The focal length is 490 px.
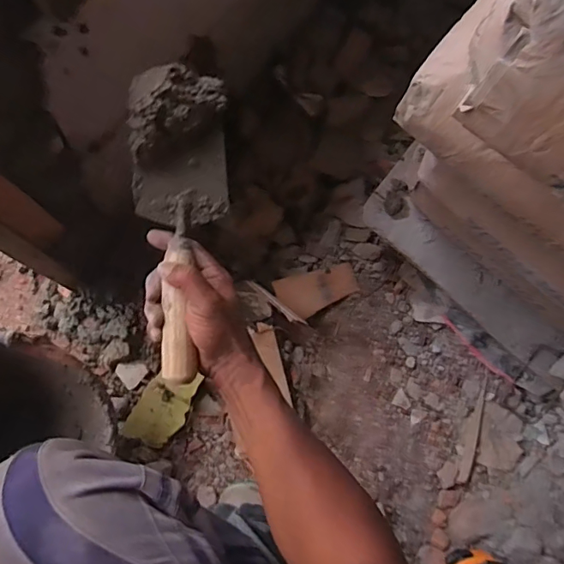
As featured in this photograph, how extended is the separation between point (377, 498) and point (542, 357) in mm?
338

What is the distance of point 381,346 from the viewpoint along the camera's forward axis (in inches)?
31.75

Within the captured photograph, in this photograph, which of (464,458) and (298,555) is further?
(464,458)

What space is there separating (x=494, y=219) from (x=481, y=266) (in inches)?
8.80

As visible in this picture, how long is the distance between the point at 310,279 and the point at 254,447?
0.394 meters

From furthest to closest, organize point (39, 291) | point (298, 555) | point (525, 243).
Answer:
1. point (39, 291)
2. point (525, 243)
3. point (298, 555)

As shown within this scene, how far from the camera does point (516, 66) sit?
29.0cm

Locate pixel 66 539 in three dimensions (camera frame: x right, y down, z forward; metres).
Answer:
(-0.153, 0.182, 0.344)

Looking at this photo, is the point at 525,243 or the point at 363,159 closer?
the point at 525,243

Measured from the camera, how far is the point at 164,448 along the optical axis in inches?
30.02

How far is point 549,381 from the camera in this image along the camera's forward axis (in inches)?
30.20

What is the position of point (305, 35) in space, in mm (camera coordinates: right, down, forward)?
(43, -449, 883)

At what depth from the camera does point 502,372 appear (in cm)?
77.6

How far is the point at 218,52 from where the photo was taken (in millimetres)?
764

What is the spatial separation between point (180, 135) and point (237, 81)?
43.7 centimetres

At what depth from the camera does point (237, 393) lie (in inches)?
18.32

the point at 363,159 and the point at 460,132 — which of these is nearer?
the point at 460,132

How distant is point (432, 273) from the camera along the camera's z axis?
735 millimetres

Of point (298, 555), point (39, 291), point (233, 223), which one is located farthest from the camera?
point (39, 291)

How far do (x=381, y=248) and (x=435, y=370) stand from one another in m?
0.222

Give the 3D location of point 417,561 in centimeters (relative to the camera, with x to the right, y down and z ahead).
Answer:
(20.9, 43.1, 74.8)

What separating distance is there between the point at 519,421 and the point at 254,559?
1.601 feet

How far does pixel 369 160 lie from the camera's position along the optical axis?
85.5cm
